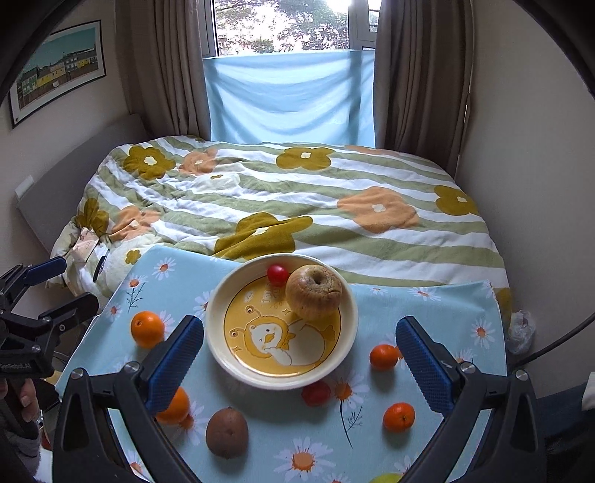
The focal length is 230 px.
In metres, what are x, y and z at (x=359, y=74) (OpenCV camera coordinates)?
(0.365, -1.075, 1.014)

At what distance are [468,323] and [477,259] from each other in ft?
1.283

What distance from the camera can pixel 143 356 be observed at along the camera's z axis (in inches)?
10.47

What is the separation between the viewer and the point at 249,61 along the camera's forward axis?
1.025 m

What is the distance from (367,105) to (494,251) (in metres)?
1.114

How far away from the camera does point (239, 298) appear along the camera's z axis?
1.084 ft

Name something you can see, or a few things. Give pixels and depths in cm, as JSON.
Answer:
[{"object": "kiwi", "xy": [227, 431], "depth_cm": 18.0}, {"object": "yellow cartoon bowl", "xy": [350, 308], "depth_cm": 28.4}, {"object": "small table", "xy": [446, 308], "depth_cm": 30.0}, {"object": "red cherry tomato", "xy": [277, 274], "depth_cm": 33.1}, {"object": "flowered striped duvet", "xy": [298, 201], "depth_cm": 80.5}, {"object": "brown apple", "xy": [314, 292], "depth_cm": 26.0}]

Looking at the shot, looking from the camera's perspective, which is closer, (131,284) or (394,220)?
(131,284)

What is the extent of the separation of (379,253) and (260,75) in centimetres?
129.8

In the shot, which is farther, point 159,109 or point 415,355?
point 159,109

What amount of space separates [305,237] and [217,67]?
4.429 ft

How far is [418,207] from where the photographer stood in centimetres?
75.5

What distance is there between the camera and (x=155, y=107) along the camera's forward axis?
1.086 meters

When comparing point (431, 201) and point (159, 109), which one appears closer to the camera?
point (431, 201)

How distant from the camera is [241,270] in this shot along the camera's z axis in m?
0.335

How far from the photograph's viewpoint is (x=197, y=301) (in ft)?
1.106

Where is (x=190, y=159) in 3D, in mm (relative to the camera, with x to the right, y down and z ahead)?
(-604, -535, 1108)

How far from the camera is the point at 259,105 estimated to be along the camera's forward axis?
1.247 metres
